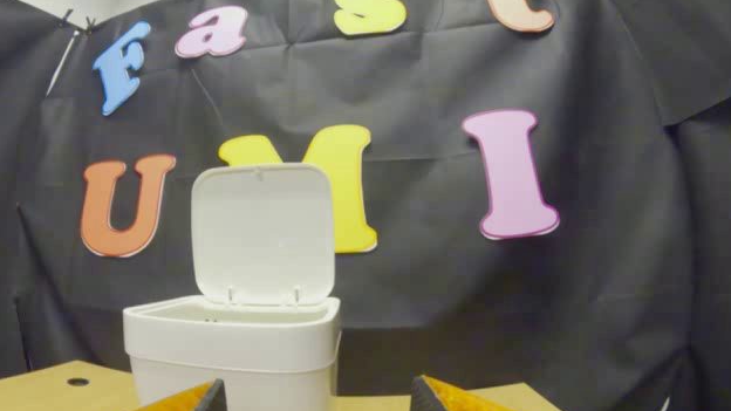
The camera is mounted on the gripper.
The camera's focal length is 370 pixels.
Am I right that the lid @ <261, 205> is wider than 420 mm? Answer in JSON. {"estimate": false}
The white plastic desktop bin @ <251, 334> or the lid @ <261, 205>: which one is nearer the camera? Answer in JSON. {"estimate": "white plastic desktop bin"}
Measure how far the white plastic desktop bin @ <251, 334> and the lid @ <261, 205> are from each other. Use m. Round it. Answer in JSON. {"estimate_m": 0.23}
